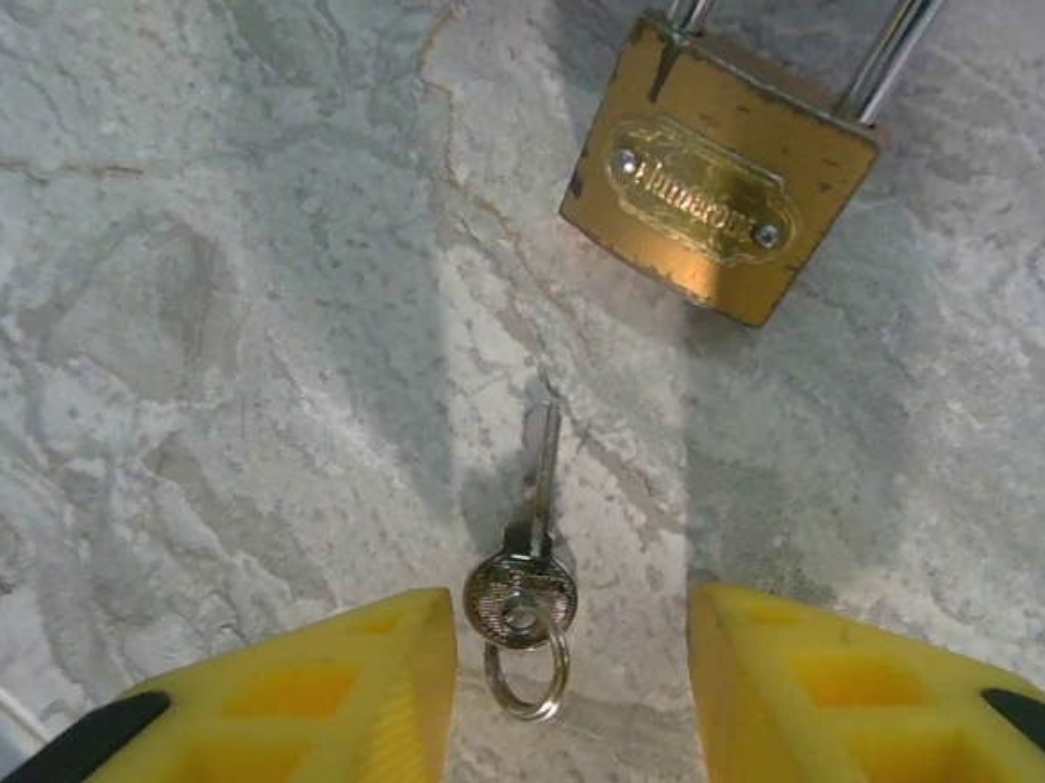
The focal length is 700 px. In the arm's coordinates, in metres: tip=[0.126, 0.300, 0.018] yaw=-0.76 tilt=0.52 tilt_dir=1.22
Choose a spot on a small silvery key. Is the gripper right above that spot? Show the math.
Small silvery key: pixel (518, 596)
Spot straight below the gripper: (580, 610)
Offset right in the picture ≈ -0.009 m
Offset up in the picture ≈ 0.002 m
Picture right, in the arm's axes = (cos(yaw), sin(yaw)) = (cos(-0.76), sin(-0.76)) = (0.725, -0.689)
Picture up, in the arm's axes = (-sin(yaw), cos(yaw)) = (0.689, 0.725)
Move = offset right × picture right + offset up × picture up = -0.009 × (0.725, -0.689) + 0.002 × (0.689, 0.725) = (-0.005, 0.008) m
Target = tip + move = (0.126, 0.300) + (-0.005, 0.008) = (0.121, 0.308) m
Length of the move = √((-0.005)² + 0.008²) = 0.009 m
Lined up (within 0.02 m)? 0.009 < 0.02, so yes
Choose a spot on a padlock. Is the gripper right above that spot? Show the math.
Padlock: pixel (720, 165)
Spot straight below the gripper: (580, 610)
Offset right in the picture ≈ 0.020 m
Offset up in the picture ≈ 0.055 m
Picture right, in the arm's axes = (cos(yaw), sin(yaw)) = (cos(-0.76), sin(-0.76)) = (0.725, -0.689)
Picture up, in the arm's axes = (-sin(yaw), cos(yaw)) = (0.689, 0.725)
Move = offset right × picture right + offset up × picture up = 0.020 × (0.725, -0.689) + 0.055 × (0.689, 0.725) = (0.052, 0.026) m
Target = tip + move = (0.126, 0.300) + (0.052, 0.026) = (0.178, 0.326) m
Length of the move = √(0.052² + 0.026²) = 0.058 m
Lined up (within 0.02 m)? 0.058 ≥ 0.02, so no
